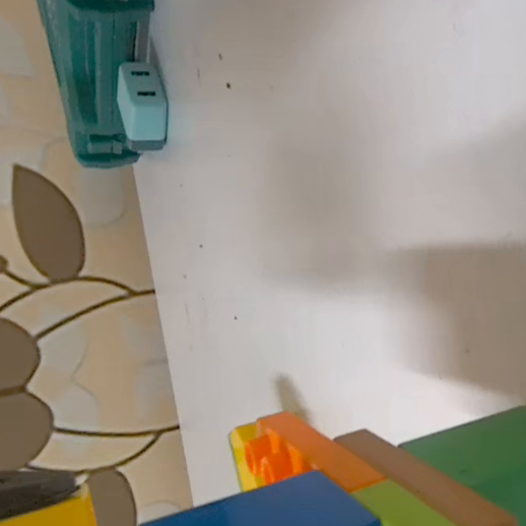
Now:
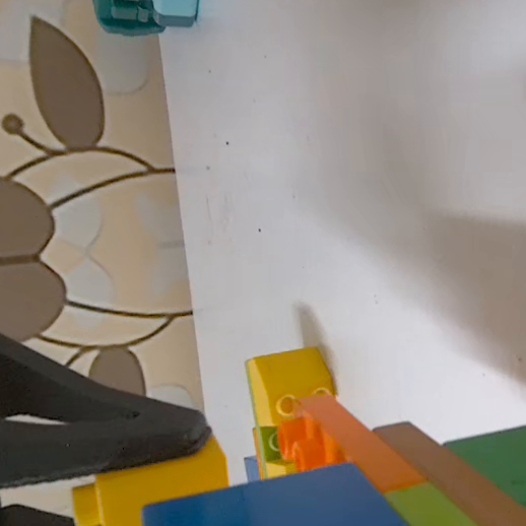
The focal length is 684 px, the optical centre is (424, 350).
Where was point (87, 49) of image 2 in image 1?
[67, 188]
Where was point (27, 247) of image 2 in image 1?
[14, 379]
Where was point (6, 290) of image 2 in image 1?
out of view
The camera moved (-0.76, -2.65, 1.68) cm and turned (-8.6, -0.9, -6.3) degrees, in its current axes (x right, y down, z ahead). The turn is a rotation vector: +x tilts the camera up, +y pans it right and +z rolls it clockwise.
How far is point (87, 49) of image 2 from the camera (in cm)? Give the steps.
Same point in image 1: (67, 188)
Lens distortion: small, but non-square pixels can throw off triangulation
Depth by eye: about 66.3 cm
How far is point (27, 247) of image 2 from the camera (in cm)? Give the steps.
Same point in image 1: (14, 379)
Lens distortion: small, but non-square pixels can throw off triangulation
Depth by eye: about 66.7 cm
